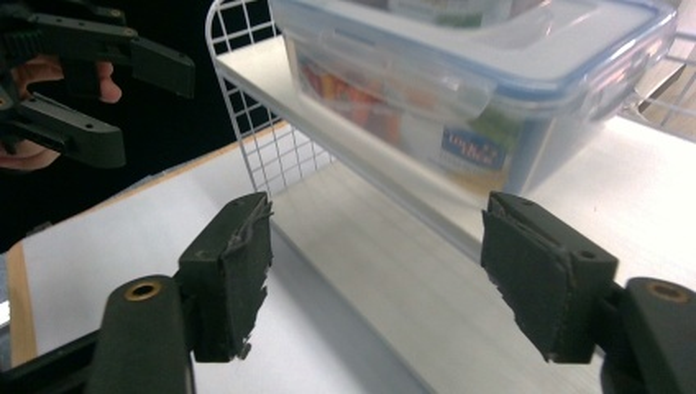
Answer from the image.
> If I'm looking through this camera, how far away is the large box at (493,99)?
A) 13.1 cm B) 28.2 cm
A
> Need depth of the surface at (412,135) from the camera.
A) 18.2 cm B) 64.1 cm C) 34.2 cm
A
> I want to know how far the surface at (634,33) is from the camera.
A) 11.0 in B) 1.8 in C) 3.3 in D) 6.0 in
D
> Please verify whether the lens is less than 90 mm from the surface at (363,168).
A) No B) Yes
A
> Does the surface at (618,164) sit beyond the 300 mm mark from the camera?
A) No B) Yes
A
